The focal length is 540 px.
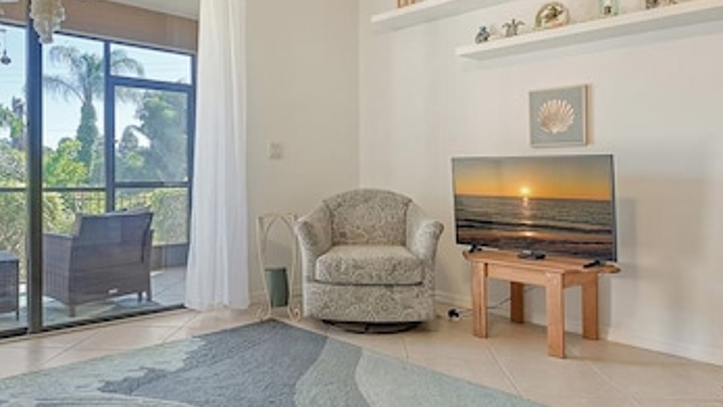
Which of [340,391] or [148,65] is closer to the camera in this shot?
[340,391]

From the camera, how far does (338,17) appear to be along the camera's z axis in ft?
14.3

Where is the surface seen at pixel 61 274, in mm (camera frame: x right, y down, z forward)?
(-1825, 424, 3159)

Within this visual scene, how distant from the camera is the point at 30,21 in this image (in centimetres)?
294

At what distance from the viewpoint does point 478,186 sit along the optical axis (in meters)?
3.44

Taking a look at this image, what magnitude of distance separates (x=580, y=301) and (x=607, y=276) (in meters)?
0.22

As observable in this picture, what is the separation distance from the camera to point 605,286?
3.28 meters

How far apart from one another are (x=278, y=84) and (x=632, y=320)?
279 centimetres

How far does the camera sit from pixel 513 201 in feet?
10.8

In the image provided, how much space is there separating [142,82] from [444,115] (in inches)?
84.3

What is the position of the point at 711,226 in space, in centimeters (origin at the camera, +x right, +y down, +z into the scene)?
(179, 11, 289)

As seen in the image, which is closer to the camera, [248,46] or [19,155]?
[19,155]

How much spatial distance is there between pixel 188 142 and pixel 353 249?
1.38 m

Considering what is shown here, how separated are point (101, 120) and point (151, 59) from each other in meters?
0.55

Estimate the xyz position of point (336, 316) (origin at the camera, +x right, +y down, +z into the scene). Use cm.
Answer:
(-16, 67, 324)

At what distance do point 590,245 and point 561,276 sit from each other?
28 cm

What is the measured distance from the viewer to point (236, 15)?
358 centimetres

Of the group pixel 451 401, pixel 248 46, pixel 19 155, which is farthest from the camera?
pixel 248 46

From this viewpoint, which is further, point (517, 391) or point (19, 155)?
point (19, 155)

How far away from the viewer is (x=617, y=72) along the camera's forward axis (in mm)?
3170

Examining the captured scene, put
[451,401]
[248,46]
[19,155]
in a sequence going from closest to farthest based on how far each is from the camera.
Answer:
[451,401] < [19,155] < [248,46]

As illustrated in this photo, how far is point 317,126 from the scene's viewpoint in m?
4.25

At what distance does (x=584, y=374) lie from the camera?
104 inches
